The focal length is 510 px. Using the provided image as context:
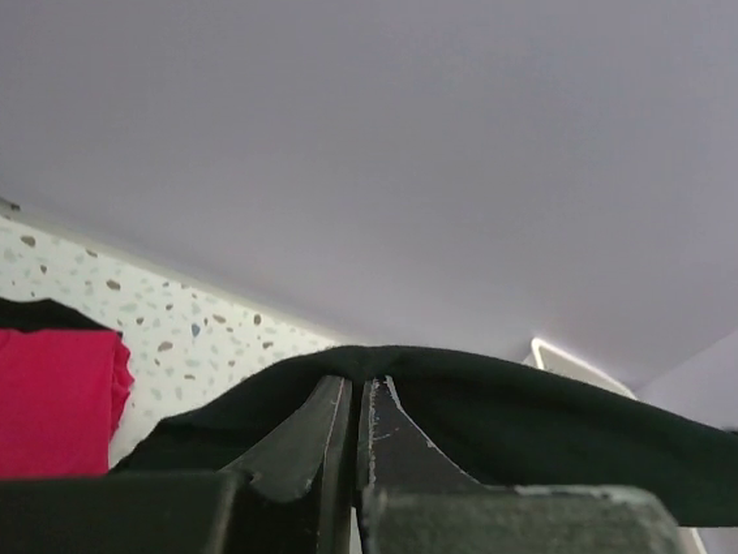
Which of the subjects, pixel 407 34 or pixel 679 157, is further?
pixel 679 157

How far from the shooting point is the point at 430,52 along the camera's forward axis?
0.593 m

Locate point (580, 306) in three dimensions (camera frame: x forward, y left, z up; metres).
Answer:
(0.877, -0.372, -0.053)

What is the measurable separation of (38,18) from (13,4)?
2.4cm

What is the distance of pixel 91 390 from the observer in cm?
53.1

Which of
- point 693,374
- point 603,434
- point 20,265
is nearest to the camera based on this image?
point 603,434

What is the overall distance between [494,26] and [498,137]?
5.42 inches

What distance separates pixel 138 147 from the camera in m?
0.672

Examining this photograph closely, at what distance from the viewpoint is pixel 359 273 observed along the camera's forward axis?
81.8 centimetres

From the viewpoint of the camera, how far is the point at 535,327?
91.0cm

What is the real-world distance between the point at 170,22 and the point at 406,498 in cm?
65.4

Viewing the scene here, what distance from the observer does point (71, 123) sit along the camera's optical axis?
0.649m

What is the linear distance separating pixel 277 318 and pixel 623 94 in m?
0.586

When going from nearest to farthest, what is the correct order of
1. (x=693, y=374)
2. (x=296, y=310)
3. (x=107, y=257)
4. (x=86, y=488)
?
(x=86, y=488) < (x=107, y=257) < (x=296, y=310) < (x=693, y=374)

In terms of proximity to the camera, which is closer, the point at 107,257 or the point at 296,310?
the point at 107,257

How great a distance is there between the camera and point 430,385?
5.78 inches

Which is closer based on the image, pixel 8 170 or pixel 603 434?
pixel 603 434

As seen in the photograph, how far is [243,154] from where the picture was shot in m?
0.678

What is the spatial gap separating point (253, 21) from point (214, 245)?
1.089 ft

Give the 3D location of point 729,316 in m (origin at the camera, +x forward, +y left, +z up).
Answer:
(0.896, -0.660, -0.071)

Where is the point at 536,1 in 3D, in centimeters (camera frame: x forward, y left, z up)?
(55.5, -18.4, 30.3)

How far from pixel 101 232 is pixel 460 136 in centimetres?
52.7

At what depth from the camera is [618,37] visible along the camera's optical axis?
57.9cm
